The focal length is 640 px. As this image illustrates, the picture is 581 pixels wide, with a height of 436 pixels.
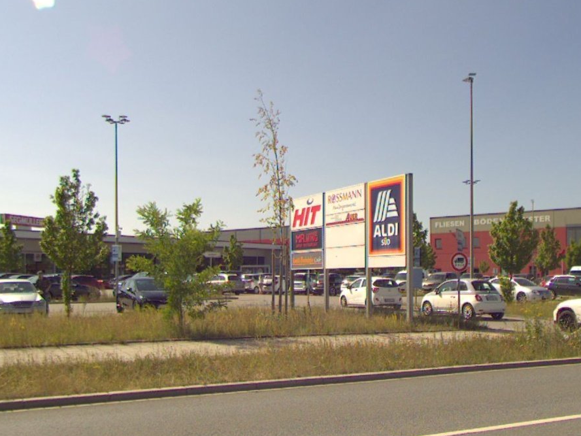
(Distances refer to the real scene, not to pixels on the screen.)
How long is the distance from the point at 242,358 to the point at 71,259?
39.0 ft

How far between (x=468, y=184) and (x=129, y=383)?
80.5ft

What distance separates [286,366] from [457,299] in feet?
48.9

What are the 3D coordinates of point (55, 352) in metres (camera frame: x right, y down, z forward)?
(-4.36, 2.38, 11.79)

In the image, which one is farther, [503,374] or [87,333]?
[87,333]

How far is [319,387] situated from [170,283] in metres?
7.52

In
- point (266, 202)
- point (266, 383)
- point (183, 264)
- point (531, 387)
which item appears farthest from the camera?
point (266, 202)

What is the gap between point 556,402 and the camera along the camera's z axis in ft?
24.6

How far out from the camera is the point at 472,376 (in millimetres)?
9853

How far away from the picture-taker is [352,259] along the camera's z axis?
22306mm

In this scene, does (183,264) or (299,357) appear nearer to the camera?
(299,357)

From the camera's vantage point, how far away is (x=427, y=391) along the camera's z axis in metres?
8.41

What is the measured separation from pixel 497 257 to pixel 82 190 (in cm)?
1966

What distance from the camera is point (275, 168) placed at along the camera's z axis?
19058mm

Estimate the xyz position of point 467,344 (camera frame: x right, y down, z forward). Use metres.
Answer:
(3.54, 2.43, 12.68)

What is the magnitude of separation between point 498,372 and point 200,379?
4858 millimetres

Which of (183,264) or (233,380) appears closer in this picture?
(233,380)

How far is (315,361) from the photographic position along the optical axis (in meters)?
10.6

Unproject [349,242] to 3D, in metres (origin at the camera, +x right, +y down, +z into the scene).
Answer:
(2.08, 0.85, 22.68)

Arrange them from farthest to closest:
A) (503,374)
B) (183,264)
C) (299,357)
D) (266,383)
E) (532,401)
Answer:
1. (183,264)
2. (299,357)
3. (503,374)
4. (266,383)
5. (532,401)

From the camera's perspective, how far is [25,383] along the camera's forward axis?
27.8 feet

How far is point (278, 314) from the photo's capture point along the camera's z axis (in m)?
17.4

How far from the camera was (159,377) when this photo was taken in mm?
9119
